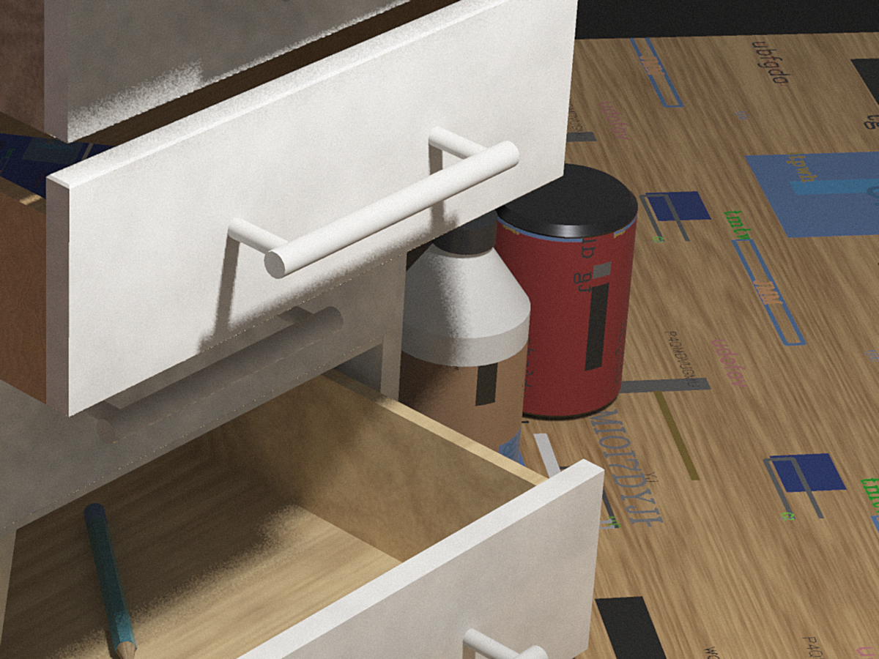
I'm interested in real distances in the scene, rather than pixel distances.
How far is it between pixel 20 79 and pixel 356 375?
40.6cm

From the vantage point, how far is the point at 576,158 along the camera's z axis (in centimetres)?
200.3

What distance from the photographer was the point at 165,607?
1566 millimetres

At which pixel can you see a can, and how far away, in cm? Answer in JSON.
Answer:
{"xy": [572, 287], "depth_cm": 171.1}

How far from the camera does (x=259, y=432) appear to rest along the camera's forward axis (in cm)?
164.4

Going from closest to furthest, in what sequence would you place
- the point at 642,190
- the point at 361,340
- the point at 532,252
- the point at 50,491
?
1. the point at 50,491
2. the point at 361,340
3. the point at 532,252
4. the point at 642,190

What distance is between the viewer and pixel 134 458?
1.462 metres

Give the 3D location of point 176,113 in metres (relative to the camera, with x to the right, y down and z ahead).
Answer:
(-0.112, -0.092, 1.494)

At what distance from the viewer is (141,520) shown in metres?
1.625

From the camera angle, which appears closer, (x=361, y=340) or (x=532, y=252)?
(x=361, y=340)

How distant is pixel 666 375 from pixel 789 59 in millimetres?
396

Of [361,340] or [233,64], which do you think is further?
[361,340]

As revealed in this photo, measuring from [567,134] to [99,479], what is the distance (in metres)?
0.624

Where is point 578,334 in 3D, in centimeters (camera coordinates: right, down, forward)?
(6.8, 0.2, 172.6)

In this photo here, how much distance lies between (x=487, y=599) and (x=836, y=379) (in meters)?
0.384

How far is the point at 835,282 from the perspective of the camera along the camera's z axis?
6.211ft

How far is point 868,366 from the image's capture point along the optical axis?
1.817 m

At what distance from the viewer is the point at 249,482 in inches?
65.28
